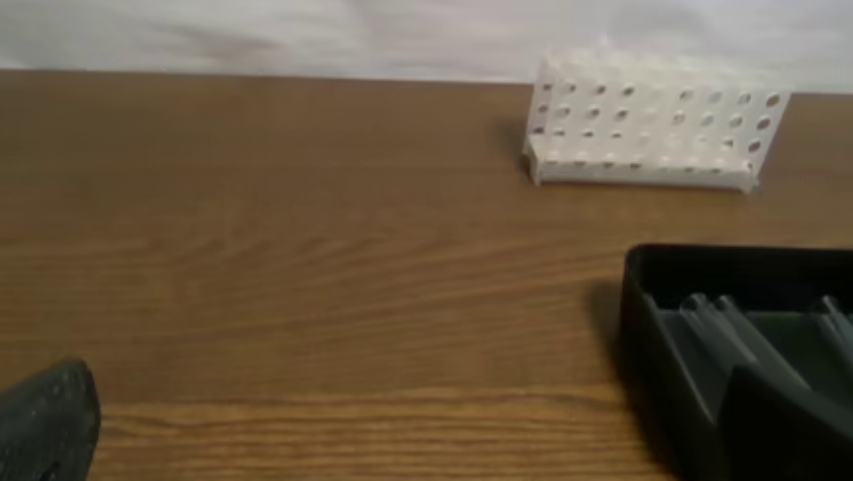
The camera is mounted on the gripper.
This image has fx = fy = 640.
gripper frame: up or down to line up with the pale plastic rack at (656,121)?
Move down.
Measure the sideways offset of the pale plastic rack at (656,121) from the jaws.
My estimate is 17.8 cm to the right.
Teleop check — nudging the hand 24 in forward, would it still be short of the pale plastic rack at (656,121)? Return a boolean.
false
